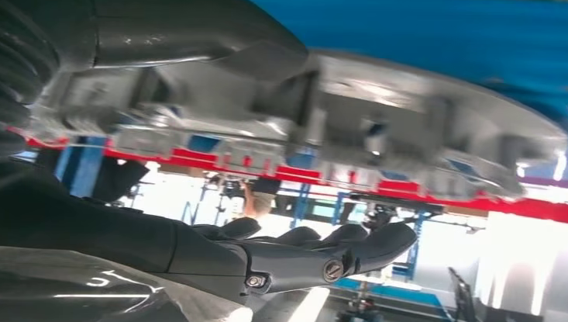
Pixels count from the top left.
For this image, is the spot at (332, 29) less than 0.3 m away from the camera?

Yes

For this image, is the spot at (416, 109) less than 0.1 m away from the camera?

No

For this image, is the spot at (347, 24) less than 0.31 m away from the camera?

Yes

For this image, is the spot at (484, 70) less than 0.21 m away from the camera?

Yes

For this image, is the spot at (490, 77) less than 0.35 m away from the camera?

Yes

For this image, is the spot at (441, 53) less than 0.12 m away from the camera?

No

